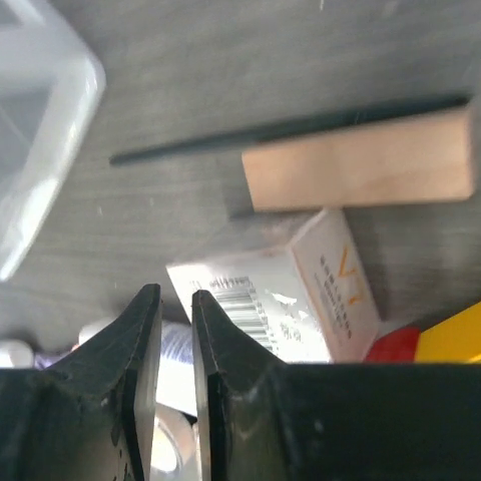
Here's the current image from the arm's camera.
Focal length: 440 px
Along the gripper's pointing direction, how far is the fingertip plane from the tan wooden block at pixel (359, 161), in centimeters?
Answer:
Roughly 3.2 centimeters.
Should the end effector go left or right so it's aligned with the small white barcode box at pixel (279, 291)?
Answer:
Right.
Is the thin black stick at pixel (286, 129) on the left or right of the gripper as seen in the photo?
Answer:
Right.
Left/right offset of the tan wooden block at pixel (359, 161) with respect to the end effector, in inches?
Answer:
Right: 2.4 inches.
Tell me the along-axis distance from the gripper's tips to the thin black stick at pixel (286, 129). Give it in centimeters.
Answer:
Roughly 6.0 centimeters.
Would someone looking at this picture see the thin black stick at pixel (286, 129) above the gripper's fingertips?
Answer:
Yes.
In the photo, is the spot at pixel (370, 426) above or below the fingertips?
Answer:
Below.
